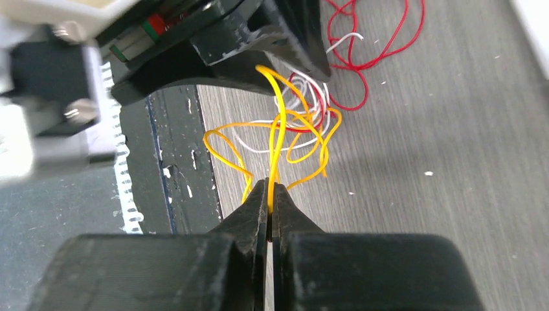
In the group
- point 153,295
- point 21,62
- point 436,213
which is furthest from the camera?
point 436,213

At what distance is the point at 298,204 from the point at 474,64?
0.578 feet

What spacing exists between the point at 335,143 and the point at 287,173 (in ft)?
0.168

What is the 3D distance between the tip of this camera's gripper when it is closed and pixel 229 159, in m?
0.134

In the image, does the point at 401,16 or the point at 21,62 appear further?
the point at 401,16

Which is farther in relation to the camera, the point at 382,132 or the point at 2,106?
the point at 382,132

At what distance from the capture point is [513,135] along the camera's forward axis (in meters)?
0.200

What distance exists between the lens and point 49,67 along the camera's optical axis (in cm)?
6.5

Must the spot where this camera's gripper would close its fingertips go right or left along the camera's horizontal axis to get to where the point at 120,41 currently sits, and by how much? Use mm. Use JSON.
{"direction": "left", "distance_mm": 57}

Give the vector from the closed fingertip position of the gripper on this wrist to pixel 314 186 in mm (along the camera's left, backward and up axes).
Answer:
(-37, -100, -10)

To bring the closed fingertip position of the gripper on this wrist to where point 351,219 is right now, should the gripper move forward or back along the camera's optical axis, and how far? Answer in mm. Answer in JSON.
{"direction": "forward", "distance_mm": 90}

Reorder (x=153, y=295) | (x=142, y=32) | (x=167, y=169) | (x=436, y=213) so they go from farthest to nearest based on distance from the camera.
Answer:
(x=167, y=169) → (x=436, y=213) → (x=142, y=32) → (x=153, y=295)

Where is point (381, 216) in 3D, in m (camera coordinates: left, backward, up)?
(-0.088, -0.232, -0.049)

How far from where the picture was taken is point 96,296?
0.030m

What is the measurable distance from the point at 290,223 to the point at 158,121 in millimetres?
258

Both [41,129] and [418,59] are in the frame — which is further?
[418,59]

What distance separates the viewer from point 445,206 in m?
0.216

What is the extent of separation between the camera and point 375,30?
0.228m

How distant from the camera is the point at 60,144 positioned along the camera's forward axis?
68mm

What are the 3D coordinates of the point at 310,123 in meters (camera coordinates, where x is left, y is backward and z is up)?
(-0.029, -0.238, 0.028)

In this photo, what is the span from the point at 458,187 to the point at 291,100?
151 millimetres

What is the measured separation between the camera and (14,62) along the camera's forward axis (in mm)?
60

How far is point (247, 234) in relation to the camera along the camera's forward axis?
79 millimetres

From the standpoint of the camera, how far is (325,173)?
24.5cm

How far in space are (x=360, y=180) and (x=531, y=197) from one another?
11.8 cm

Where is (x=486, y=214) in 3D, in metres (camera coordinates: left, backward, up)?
(-0.157, -0.207, -0.043)

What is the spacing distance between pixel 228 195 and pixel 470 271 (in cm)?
21.3
